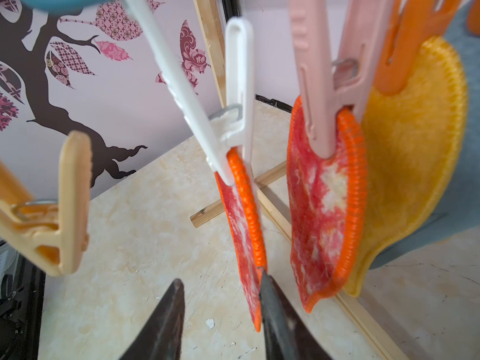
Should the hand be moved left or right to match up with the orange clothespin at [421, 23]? That's right.
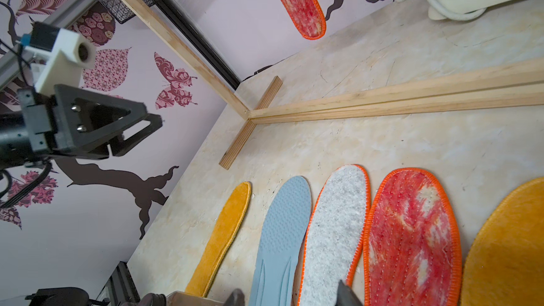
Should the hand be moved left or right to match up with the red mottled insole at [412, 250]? That's right.
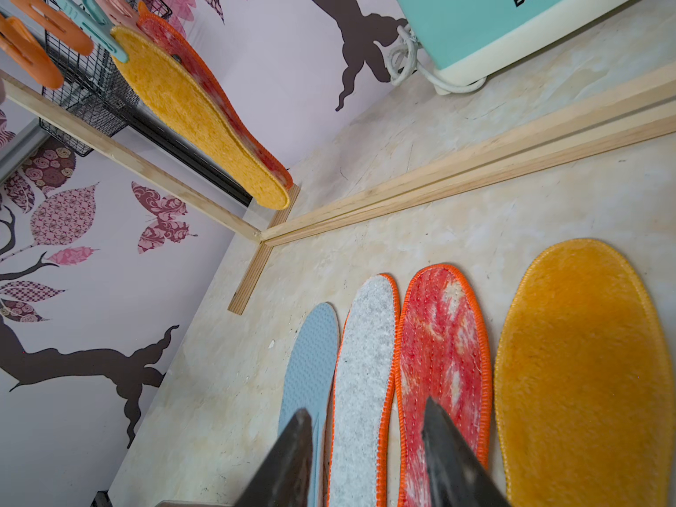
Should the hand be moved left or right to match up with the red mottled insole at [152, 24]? That's left.
